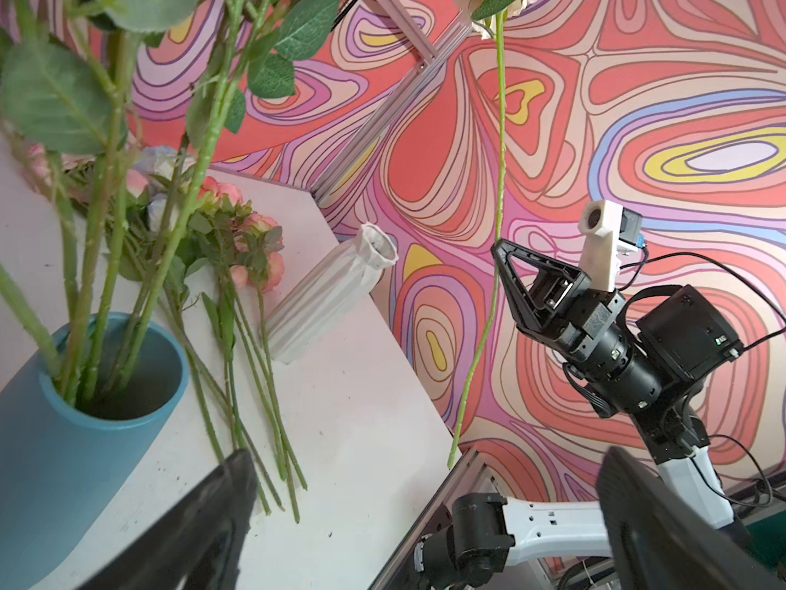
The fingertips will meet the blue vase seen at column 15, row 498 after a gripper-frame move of 221 millimeters to the left, 107 millimeters down and 60 millimeters forward.
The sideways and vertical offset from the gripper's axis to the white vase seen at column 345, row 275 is 107 millimeters to the left and 150 millimeters down.
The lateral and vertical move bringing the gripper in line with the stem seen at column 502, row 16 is 60 millimeters to the right and 119 millimeters up.
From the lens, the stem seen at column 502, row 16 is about 288 millimeters away.
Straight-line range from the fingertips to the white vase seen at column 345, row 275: 413 millimeters.
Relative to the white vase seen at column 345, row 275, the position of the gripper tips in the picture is lower.
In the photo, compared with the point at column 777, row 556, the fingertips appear higher.
